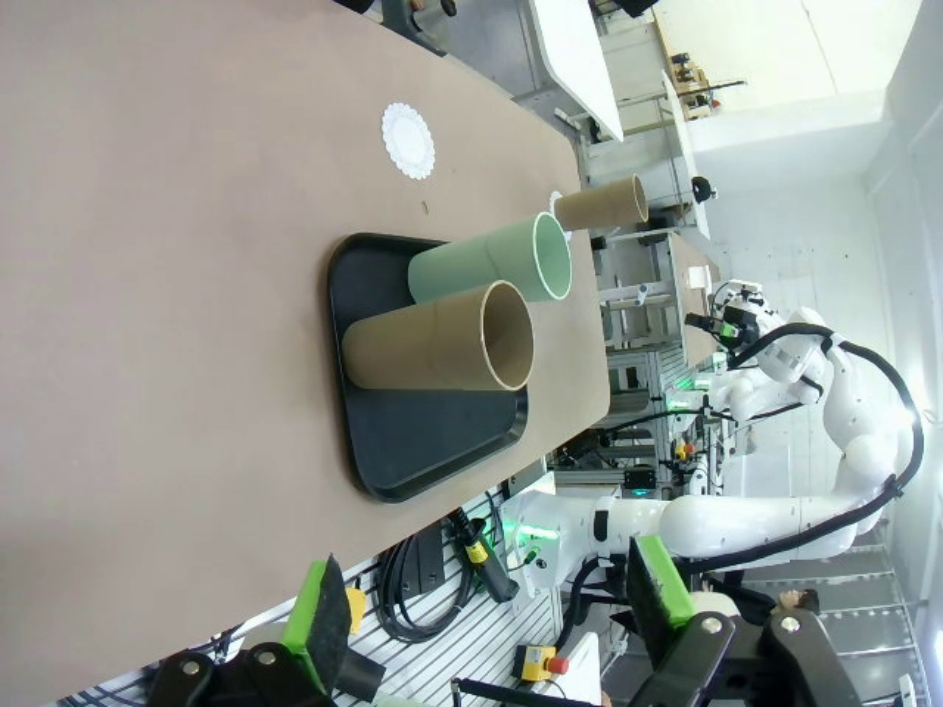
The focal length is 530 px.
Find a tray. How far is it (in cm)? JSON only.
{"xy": [410, 438], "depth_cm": 54.8}
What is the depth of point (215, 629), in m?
0.333
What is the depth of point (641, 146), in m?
3.710
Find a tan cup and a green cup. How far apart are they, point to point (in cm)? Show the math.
Tan cup: at (466, 339), depth ≈ 38.7 cm
Green cup: at (525, 254), depth ≈ 47.7 cm
Offset in the image plane ≈ 9.6 cm
Depth offset = 47.7 - 38.7 = 9.0 cm
Total distance = sqrt(offset in the image plane^2 + depth offset^2) = sqrt(9.6^2 + 9.0^2) = 13.2 cm
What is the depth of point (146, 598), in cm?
29.2
